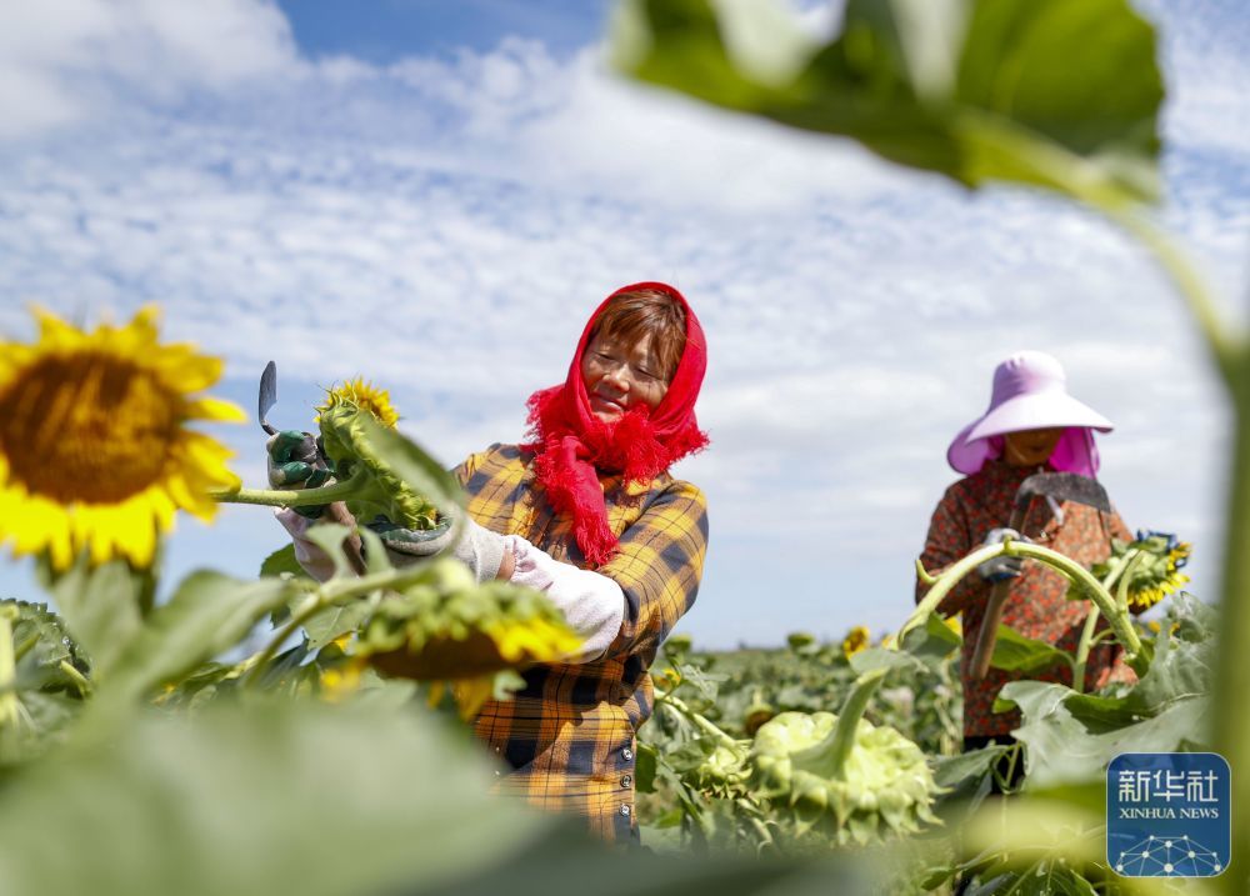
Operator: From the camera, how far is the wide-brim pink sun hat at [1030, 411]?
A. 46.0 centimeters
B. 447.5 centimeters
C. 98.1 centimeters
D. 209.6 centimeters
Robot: B
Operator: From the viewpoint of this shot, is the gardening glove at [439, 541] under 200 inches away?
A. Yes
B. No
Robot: A
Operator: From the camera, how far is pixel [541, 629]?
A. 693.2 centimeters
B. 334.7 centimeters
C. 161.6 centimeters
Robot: C
